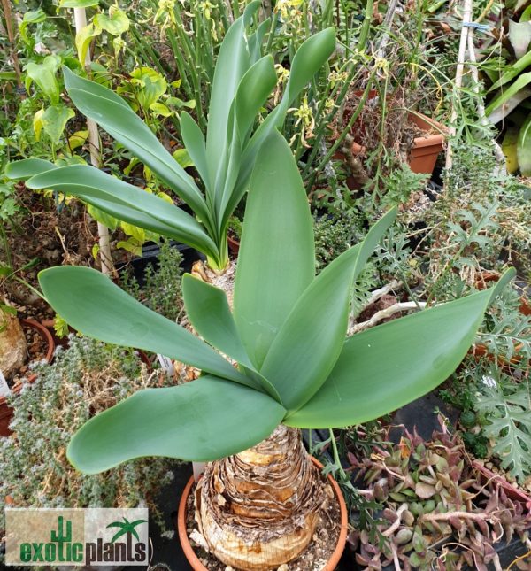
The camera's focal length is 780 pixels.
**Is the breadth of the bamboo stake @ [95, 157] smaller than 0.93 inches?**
yes

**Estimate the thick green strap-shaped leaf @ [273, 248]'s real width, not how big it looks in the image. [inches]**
2.7 inches

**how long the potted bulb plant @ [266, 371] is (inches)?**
15.8 inches

